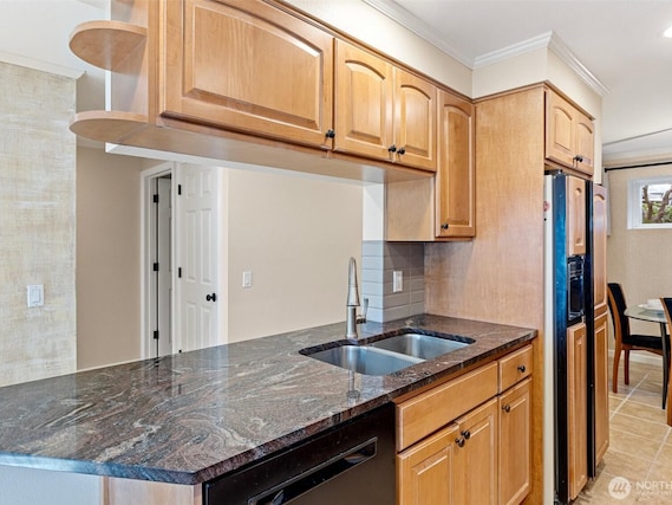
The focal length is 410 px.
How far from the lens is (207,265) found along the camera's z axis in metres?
3.43

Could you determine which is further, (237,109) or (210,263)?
(210,263)

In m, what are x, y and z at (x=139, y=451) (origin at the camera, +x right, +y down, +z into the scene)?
(-0.41, 0.42, 0.87)

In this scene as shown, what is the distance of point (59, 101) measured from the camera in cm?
264

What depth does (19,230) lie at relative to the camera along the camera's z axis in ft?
8.09

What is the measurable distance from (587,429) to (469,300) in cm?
95

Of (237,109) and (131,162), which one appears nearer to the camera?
(237,109)

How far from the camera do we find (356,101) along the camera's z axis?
1631 mm

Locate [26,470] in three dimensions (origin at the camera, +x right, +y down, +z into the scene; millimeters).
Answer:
(-881, 619, 1187)

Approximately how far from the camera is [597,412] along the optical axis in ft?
7.80

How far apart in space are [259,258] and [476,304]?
1.85 m

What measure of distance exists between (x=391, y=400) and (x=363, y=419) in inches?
4.8

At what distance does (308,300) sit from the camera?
3.89 m

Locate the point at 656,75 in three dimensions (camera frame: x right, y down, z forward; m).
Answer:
(2.00, -1.11, 2.57)

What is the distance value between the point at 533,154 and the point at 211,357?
180cm

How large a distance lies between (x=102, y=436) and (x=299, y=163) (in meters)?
1.16

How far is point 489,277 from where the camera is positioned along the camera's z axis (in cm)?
228

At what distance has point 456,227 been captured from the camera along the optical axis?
2171mm

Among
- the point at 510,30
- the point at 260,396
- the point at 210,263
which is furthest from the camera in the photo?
the point at 210,263

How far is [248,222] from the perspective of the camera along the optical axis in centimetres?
342

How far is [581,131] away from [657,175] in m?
2.87

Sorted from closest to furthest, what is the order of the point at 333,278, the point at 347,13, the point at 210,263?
the point at 347,13 < the point at 210,263 < the point at 333,278

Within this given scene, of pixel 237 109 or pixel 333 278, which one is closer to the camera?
pixel 237 109
